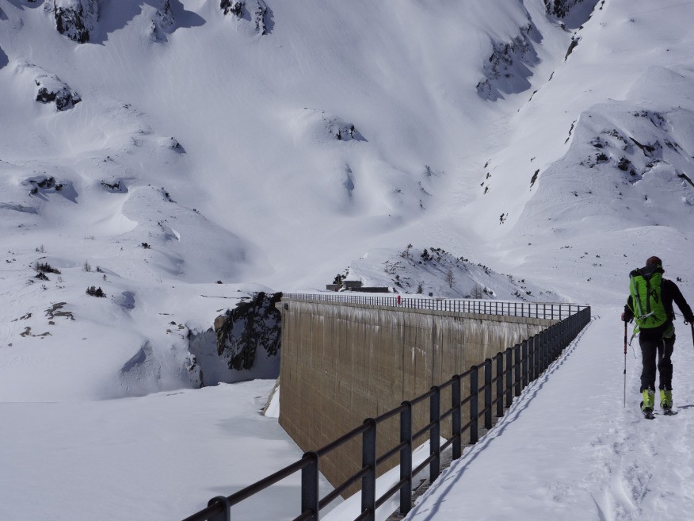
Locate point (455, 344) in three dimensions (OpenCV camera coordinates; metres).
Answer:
(3.67, 2.85, 19.88)

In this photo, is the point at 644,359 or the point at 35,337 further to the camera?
the point at 35,337

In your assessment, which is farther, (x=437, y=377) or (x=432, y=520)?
(x=437, y=377)

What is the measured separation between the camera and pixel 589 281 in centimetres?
6060

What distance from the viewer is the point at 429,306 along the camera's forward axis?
32.7 m

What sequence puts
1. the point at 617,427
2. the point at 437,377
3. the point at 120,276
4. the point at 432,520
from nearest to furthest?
1. the point at 432,520
2. the point at 617,427
3. the point at 437,377
4. the point at 120,276

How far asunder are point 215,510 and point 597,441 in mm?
5956

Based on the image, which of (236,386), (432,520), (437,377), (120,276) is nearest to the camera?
(432,520)

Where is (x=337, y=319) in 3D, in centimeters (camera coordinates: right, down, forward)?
(-50, 300, 3004)

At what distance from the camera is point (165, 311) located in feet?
147

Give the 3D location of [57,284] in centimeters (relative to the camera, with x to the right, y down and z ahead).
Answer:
(-2185, 180, 4500)

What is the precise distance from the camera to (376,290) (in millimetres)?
54366

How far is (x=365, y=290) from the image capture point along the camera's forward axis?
2125 inches

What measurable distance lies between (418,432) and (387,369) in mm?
17378

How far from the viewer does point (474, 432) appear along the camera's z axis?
8506 mm

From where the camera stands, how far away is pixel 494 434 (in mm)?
8685

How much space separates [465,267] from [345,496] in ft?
147

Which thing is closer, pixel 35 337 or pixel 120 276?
pixel 35 337

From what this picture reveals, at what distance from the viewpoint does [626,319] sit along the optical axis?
28.2ft

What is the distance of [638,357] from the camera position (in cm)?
1497

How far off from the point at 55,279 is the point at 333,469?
30.6 meters

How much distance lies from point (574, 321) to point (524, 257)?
53.5m

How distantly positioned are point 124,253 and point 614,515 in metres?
69.4
